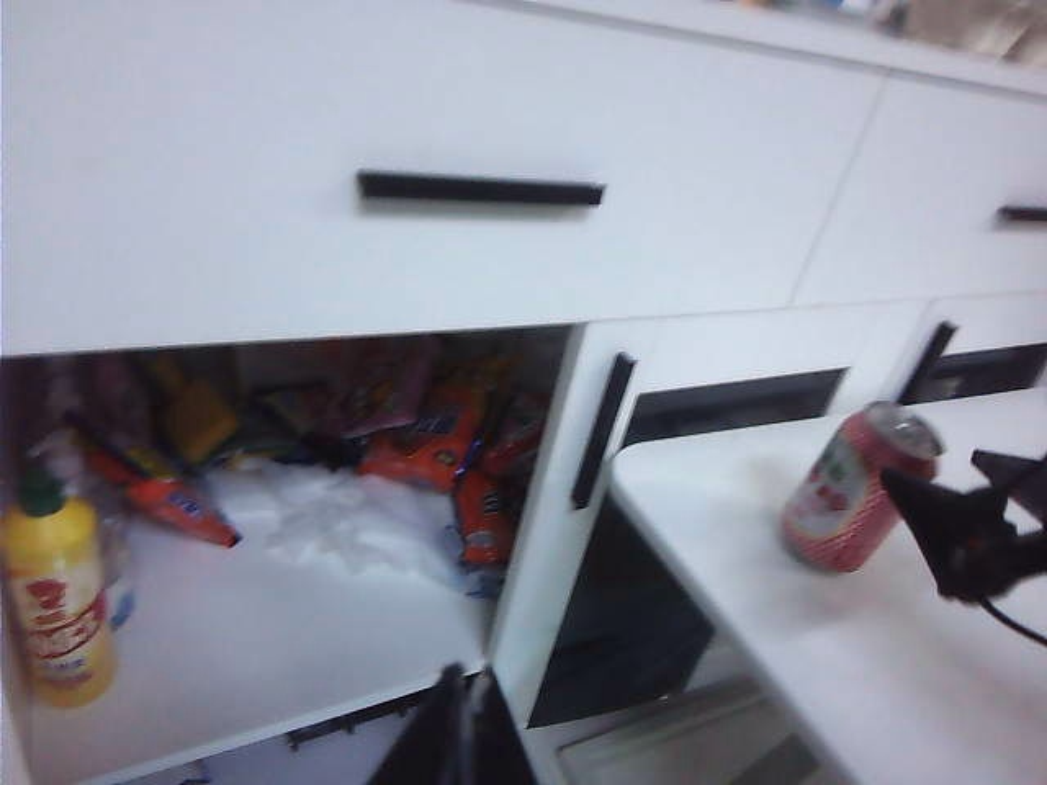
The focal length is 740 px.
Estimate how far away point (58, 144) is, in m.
0.317
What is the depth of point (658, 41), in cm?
41.9
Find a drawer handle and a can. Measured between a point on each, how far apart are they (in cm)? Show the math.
Drawer handle: pixel (377, 183), depth ≈ 38.0 cm
Can: pixel (838, 515), depth ≈ 49.6 cm
Gap in the image plane ≈ 33.9 cm
Depth gap = 49.6 − 38.0 = 11.6 cm
Straight-line distance = √(gap in the image plane² + depth gap²) = √(33.9² + 11.6²) = 35.8 cm
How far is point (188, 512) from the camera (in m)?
0.725
